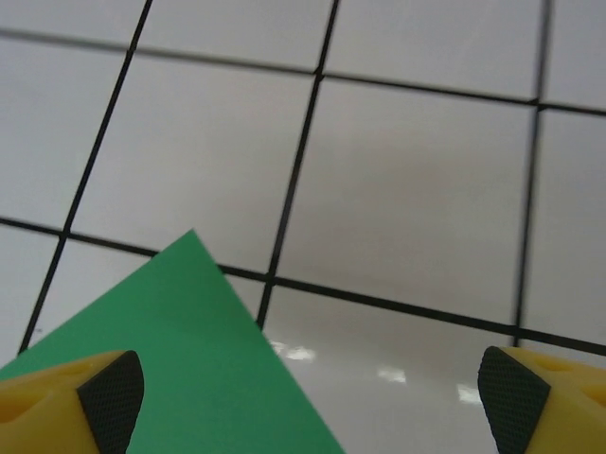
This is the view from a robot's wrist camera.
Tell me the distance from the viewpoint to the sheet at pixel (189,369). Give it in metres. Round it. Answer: 0.15
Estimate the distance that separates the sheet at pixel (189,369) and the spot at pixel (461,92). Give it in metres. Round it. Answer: 0.17
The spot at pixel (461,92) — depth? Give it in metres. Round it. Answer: 0.17
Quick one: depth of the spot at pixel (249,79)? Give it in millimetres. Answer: 181
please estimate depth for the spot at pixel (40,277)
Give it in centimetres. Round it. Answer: 17
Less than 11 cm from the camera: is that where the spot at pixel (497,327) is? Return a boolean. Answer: false
